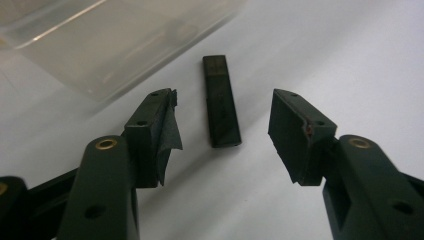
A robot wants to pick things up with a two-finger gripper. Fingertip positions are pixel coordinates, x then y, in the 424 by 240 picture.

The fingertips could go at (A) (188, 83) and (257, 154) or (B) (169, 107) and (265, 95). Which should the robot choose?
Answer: B

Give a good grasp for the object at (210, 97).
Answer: [[188, 104], [248, 98]]

